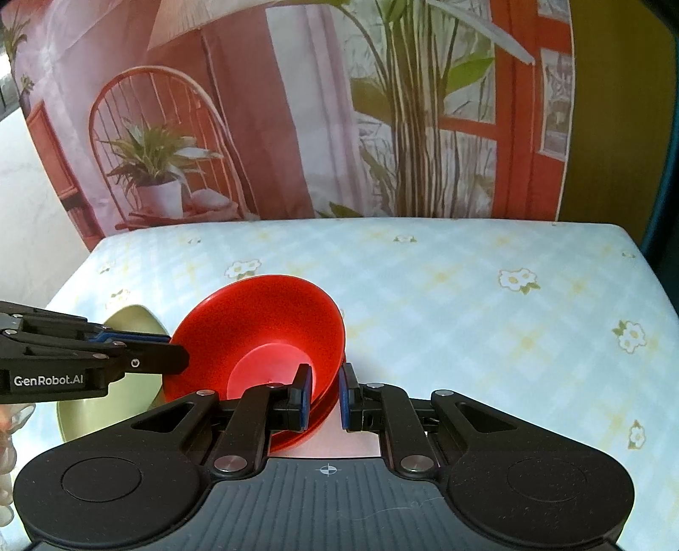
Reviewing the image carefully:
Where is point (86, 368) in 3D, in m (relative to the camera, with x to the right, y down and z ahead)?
(-0.108, 0.033, 0.111)

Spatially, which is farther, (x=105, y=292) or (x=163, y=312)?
(x=105, y=292)

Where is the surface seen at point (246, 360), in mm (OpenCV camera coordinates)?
(-54, 44, 209)

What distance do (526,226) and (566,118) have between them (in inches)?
6.55

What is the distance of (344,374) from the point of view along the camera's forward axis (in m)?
0.119

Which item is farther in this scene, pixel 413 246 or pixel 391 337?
pixel 413 246

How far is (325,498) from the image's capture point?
0.048 m

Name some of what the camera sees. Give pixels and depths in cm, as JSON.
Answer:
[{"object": "bowl", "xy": [263, 335], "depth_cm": 21.2}, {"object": "printed backdrop", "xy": [297, 127], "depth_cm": 42.6}]

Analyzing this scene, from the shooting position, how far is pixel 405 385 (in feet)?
0.757

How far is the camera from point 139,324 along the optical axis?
0.885 feet

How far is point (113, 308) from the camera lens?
383 mm

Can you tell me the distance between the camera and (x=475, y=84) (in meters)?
0.296

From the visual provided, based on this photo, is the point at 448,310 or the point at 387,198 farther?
the point at 387,198

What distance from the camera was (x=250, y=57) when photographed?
350 mm

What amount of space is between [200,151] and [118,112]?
0.227m

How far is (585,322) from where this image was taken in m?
0.224

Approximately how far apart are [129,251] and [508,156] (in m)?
0.640

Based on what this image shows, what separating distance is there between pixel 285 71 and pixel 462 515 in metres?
0.479
